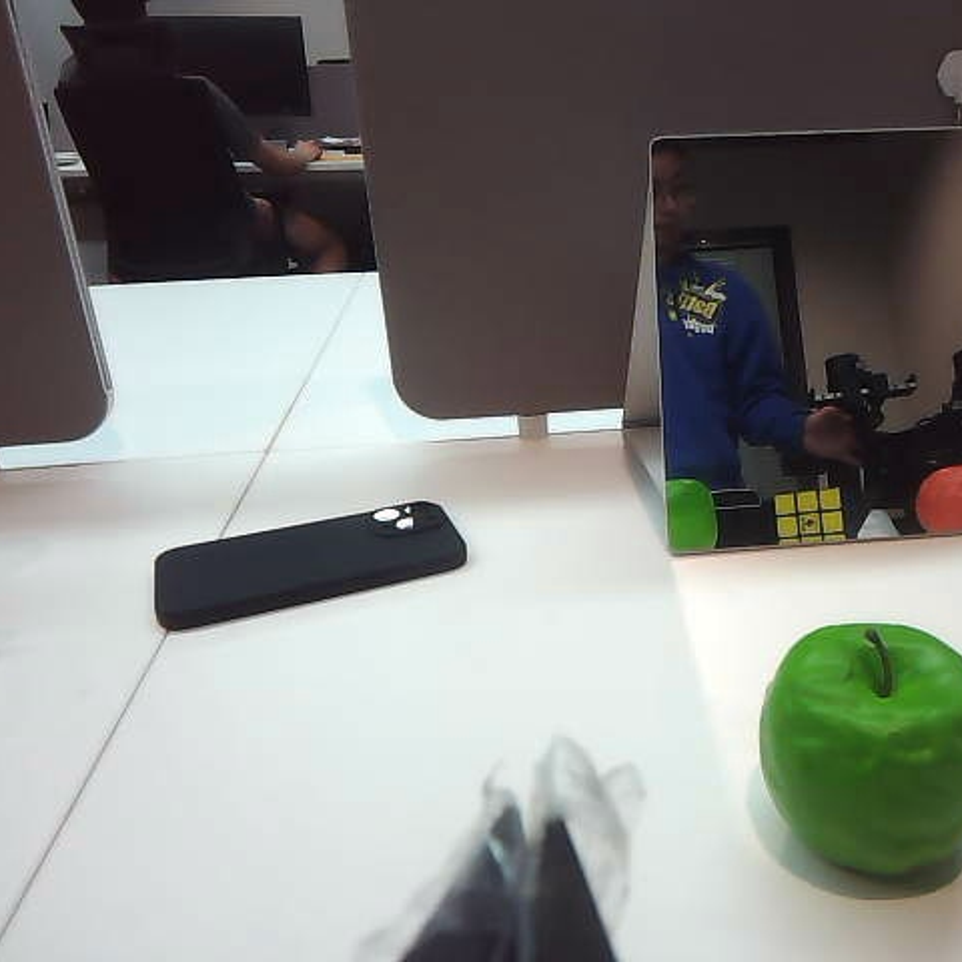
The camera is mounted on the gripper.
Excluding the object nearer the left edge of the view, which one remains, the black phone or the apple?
The apple
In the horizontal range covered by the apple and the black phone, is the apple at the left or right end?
Right
